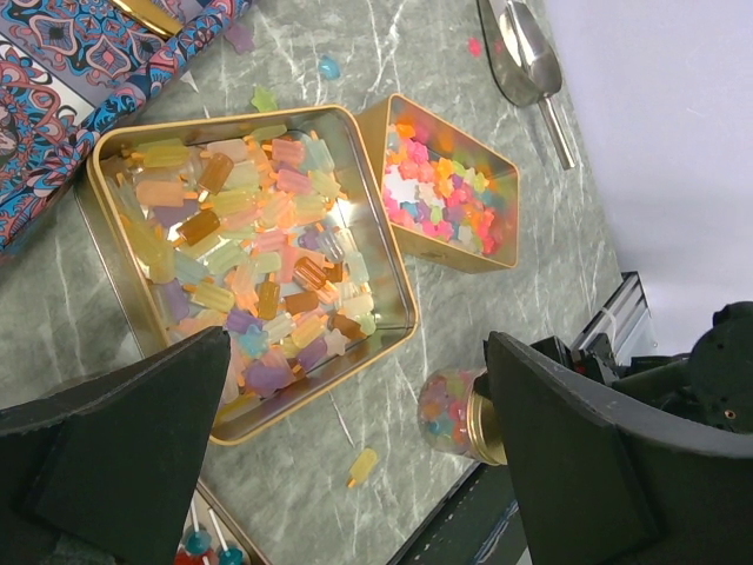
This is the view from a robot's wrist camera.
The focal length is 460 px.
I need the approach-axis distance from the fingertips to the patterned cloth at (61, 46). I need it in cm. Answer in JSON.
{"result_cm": 19.6}
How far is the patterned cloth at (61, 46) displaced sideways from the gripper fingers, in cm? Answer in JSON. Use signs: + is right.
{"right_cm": -18.2}
